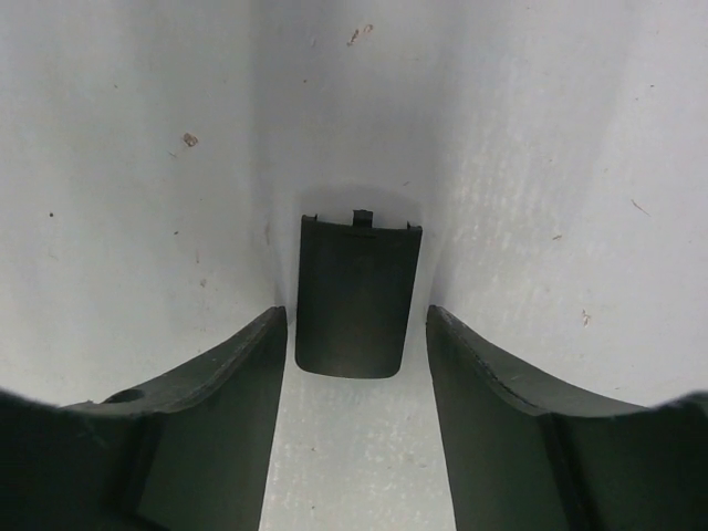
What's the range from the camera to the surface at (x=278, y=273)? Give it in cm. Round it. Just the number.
15

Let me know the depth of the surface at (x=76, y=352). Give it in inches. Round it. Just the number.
6

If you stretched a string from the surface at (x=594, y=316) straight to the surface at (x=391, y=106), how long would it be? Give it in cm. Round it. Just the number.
10

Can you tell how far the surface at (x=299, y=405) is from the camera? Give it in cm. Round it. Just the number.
17

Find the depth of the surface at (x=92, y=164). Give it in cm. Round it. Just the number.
13

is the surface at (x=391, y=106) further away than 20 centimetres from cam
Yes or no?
no

